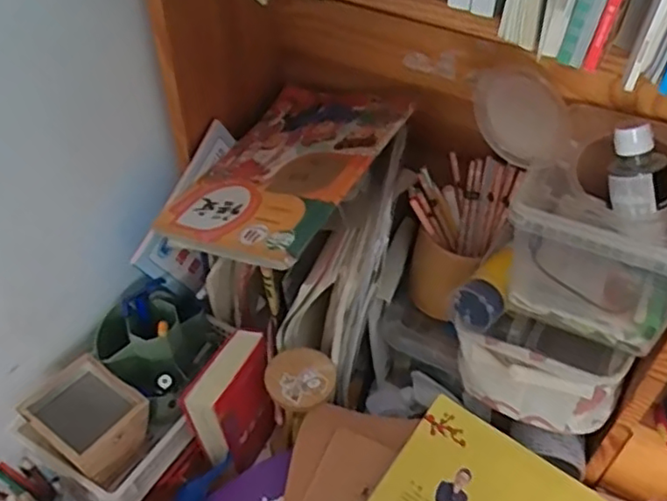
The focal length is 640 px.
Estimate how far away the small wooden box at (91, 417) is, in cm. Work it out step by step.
Edge pixels: (53, 376), (135, 451)
Real span ≈ 11.4 cm
Apparent span = sqrt((135 - 53)^2 + (451 - 376)^2) = 111 px
Distance from the camera = focal length * real span / apparent span = 640 * 11.4 / 111 = 65.7 cm
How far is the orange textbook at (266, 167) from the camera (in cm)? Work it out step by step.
Edge pixels: (153, 226), (412, 105)
Real span ≈ 30.2 cm
Apparent span = sqrt((412 - 153)^2 + (226 - 105)^2) = 286 px
Distance from the camera = focal length * real span / apparent span = 640 * 30.2 / 286 = 67.6 cm
